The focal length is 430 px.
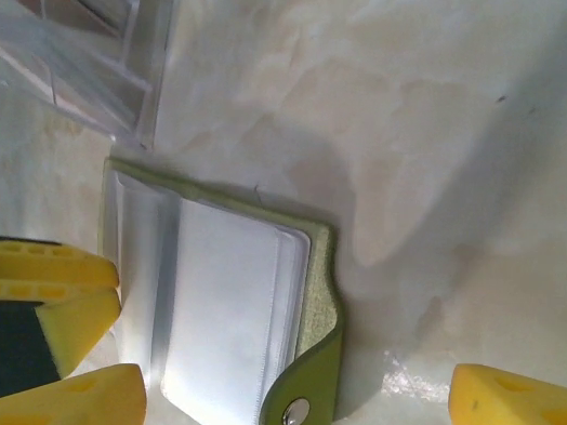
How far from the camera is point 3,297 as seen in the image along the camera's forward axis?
172 mm

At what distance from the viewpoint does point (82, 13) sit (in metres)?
0.17

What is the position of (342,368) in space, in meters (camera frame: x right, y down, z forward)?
(0.021, 0.055, 0.147)

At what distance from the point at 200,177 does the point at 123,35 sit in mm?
71

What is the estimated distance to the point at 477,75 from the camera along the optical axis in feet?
0.37

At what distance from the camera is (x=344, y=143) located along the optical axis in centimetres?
14.1

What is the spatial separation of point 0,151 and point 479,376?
1.325ft

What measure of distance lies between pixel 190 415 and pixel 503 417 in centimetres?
16.0

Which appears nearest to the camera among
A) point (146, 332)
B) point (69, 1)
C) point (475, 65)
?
point (475, 65)

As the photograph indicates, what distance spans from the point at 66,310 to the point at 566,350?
0.17 meters

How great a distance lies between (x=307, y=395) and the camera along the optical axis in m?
0.13

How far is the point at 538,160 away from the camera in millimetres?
104

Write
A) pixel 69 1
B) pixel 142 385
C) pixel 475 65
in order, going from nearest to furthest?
1. pixel 142 385
2. pixel 475 65
3. pixel 69 1

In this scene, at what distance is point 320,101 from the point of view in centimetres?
14.6

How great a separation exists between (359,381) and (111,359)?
0.585ft

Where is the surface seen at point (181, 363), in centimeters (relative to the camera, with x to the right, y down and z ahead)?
(-4.6, 6.9, 19.2)

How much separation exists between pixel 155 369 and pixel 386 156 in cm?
15.1

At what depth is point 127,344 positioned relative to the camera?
0.22 metres

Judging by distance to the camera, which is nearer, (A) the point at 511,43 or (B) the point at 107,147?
(A) the point at 511,43

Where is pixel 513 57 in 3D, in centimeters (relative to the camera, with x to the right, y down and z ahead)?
(5.8, -3.9, 10.7)

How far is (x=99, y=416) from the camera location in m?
0.07

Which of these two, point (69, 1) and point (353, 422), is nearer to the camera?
point (353, 422)

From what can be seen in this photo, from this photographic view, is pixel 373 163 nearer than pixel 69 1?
Yes
